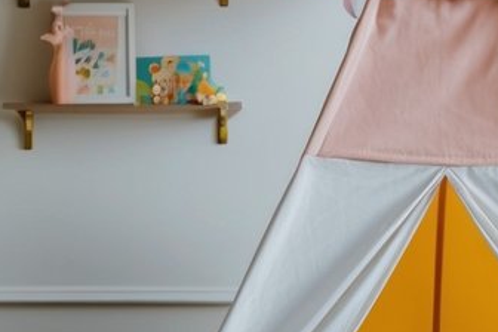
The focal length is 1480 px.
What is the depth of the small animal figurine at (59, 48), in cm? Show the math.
Edges: (54, 8), (67, 105)
True size: about 26.8 cm
Apparent size = sqrt((67 - 54)^2 + (105 - 8)^2) = 98 px
Distance from the camera = focal length * true size / apparent size = 1480 * 26.8 / 98 = 404.7 cm
